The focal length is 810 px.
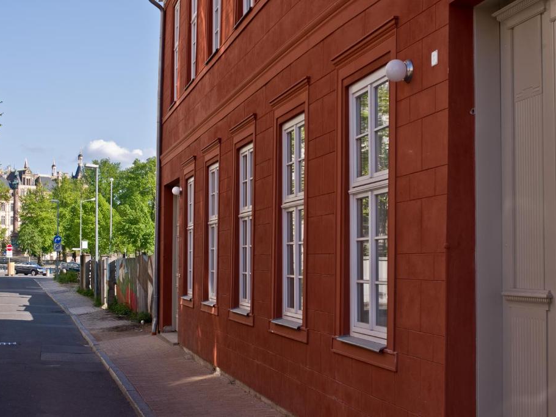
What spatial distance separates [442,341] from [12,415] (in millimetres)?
5879

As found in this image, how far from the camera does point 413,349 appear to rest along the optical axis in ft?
19.8

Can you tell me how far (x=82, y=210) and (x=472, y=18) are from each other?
73.9 m

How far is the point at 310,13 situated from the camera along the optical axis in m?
8.66

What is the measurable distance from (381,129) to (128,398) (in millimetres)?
5870

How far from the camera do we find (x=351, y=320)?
7.41 m

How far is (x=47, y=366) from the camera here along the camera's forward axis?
14118 mm

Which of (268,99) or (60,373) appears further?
(60,373)

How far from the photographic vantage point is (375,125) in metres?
7.00

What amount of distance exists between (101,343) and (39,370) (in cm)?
425

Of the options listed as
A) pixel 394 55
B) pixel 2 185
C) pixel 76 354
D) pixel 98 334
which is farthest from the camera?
pixel 2 185

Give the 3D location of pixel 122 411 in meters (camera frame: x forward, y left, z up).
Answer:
(10.05, 1.94, -2.54)

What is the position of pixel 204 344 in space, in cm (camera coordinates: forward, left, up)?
(1370, 126, -232)

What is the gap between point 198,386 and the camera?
11570 millimetres

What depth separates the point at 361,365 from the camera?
6.97 metres

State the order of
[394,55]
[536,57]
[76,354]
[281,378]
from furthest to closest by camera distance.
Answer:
[76,354] > [281,378] > [394,55] > [536,57]

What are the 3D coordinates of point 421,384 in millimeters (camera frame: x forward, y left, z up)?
(5876, -1043, -1279)

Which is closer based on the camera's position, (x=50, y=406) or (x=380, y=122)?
(x=380, y=122)

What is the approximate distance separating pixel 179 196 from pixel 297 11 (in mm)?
8284

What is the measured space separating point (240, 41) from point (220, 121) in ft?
5.36

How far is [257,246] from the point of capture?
34.4 feet

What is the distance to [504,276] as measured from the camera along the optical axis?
217 inches

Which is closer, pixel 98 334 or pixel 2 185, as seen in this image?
pixel 98 334
